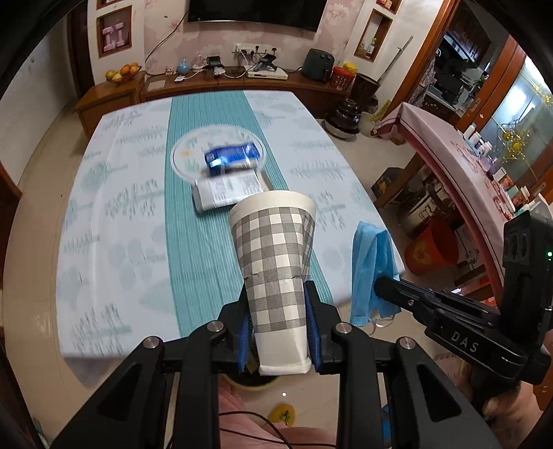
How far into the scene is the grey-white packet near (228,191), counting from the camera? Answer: Looking through the camera, the grey-white packet near (228,191) is about 13.5 inches away.
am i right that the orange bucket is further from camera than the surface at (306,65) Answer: no
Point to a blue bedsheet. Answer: I'd need a view that shows the blue bedsheet, and this one doesn't.
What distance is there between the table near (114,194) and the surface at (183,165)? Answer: The vector from the table near (114,194) to the surface at (183,165) has a length of 6.0 inches.
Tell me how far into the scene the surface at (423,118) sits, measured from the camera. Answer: Seen from the camera, the surface at (423,118) lies at a depth of 29.4 inches.
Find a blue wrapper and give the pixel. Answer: (231,156)
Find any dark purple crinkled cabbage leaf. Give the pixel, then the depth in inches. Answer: The camera can't see the dark purple crinkled cabbage leaf from here.
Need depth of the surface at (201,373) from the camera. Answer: Relative to the camera, the surface at (201,373) sits at a depth of 2.1 inches.
